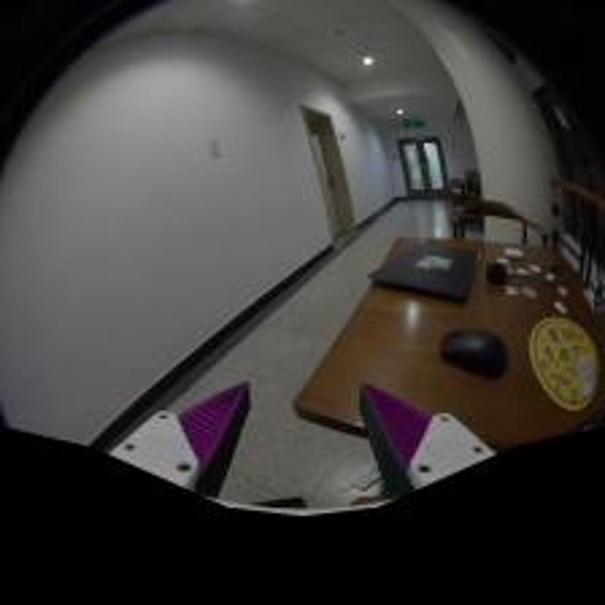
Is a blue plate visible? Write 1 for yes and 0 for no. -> 0
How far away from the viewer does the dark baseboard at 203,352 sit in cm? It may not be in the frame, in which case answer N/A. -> ~172.3 centimetres
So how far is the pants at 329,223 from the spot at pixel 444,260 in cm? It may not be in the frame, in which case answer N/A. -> N/A
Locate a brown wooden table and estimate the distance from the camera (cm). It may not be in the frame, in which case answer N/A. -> 395,347, 33.4 centimetres
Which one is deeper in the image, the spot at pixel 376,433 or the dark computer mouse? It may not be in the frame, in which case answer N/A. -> the dark computer mouse
